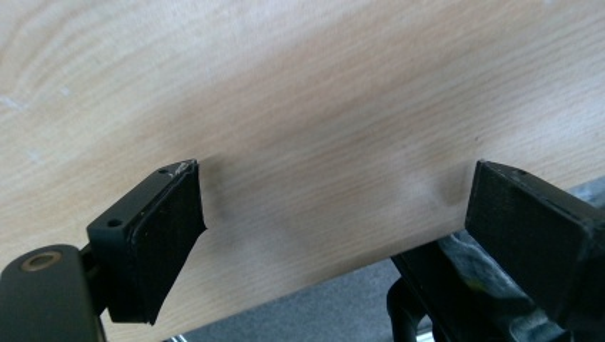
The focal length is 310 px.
Operator: Checking: how far is point (270, 53) from my camera right now? I need it in inches. A rough figure will do. Just the number.
Robot: 4
Operator: Can you tell if point (244, 60) is more than 5 inches away from the camera? Yes or no?
Robot: No.
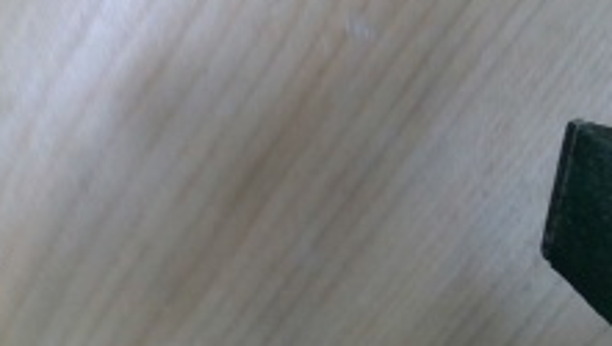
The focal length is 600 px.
Operator: Checking: how far is point (203, 142) from my camera right now? I need it in inches. A rough figure will do. Just the number.
Robot: 5
Operator: Can you tell if point (258, 300) is more than 10 inches away from the camera? Yes or no?
Robot: No.
